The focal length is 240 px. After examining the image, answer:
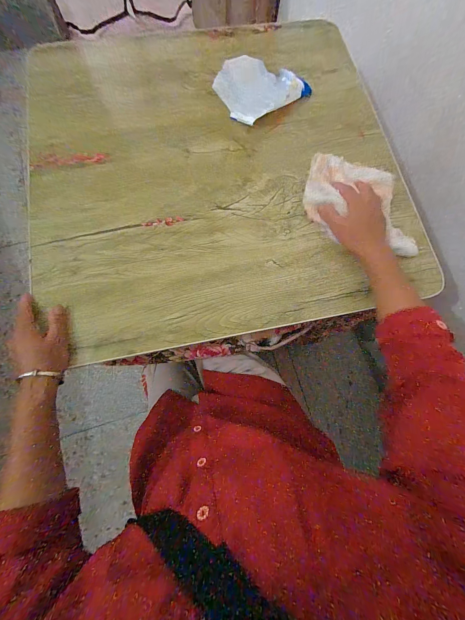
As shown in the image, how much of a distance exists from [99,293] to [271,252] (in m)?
0.29

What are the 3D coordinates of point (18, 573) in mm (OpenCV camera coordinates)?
(-239, 295, 271)

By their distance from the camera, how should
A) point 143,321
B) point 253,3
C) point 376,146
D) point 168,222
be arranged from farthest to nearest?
point 253,3 > point 376,146 > point 168,222 > point 143,321

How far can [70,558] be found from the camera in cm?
31.1

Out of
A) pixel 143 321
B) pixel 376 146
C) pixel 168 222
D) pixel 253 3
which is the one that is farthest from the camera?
pixel 253 3

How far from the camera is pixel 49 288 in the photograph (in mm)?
390

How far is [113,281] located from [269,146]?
383mm

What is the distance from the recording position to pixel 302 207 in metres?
0.44

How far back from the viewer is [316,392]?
43.9 centimetres

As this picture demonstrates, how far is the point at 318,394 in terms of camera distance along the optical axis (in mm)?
437

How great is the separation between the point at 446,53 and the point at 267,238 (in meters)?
0.54

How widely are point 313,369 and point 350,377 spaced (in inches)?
2.39

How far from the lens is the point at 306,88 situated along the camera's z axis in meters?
0.49

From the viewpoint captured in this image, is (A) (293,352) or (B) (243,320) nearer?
(B) (243,320)

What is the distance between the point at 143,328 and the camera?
1.246ft

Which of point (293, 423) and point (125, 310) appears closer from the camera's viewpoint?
point (125, 310)

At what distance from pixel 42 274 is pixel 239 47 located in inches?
25.14

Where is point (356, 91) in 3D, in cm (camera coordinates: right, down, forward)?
(25.7, -45.2, 50.2)

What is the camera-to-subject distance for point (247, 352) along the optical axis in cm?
47.6

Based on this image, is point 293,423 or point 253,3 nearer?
point 293,423

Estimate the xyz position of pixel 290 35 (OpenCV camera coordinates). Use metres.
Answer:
(0.137, -0.645, 0.568)

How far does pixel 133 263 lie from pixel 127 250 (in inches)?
1.09

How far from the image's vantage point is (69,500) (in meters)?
0.34
